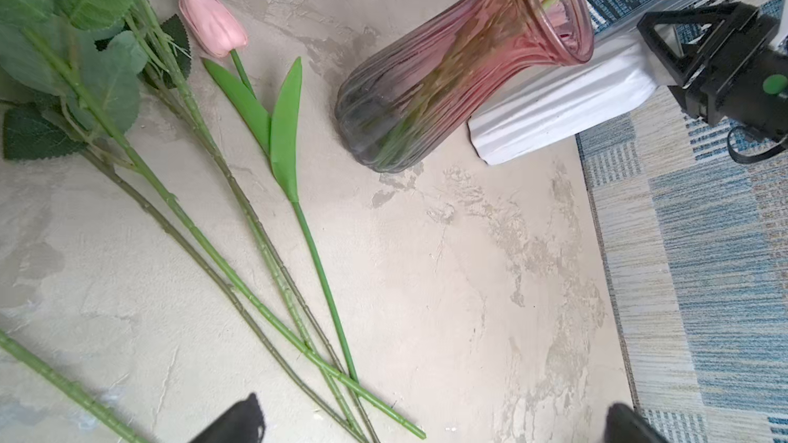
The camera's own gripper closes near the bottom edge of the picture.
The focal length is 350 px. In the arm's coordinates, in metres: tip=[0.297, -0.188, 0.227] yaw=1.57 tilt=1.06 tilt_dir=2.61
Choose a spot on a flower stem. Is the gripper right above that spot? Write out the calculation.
Flower stem: at (82, 398)
Going straight down, the gripper lands at: (227, 396)
Offset right in the picture ≈ -0.072 m
Offset up in the picture ≈ 0.001 m
Picture right, in the arm's axes = (cos(yaw), sin(yaw)) = (cos(1.57), sin(1.57)) = (0.001, 1.000)
Picture up, in the arm's axes = (-sin(yaw), cos(yaw)) = (-1.000, 0.001)
Move = offset right * picture right + offset up * picture up = -0.072 * (0.001, 1.000) + 0.001 * (-1.000, 0.001) = (-0.001, -0.072) m
Target = tip + move = (0.297, -0.188) + (-0.001, -0.072) = (0.296, -0.260) m
Distance to move = sqrt((-0.001)^2 + (-0.072)^2) = 0.072 m
Lined up (within 0.02 m)? 0.072 >= 0.02, so no
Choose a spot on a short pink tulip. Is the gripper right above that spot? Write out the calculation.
Short pink tulip: at (216, 27)
Going straight down, the gripper lands at: (227, 396)
Offset right in the picture ≈ -0.062 m
Offset up in the picture ≈ 0.235 m
Picture right, in the arm's axes = (cos(yaw), sin(yaw)) = (cos(1.57), sin(1.57)) = (0.001, 1.000)
Picture up, in the arm's axes = (-sin(yaw), cos(yaw)) = (-1.000, 0.001)
Move = offset right * picture right + offset up * picture up = -0.062 * (0.001, 1.000) + 0.235 * (-1.000, 0.001) = (-0.235, -0.062) m
Target = tip + move = (0.297, -0.188) + (-0.235, -0.062) = (0.062, -0.250) m
Distance to move = sqrt((-0.235)^2 + (-0.062)^2) = 0.243 m
Lined up (within 0.02 m)? 0.243 >= 0.02, so no
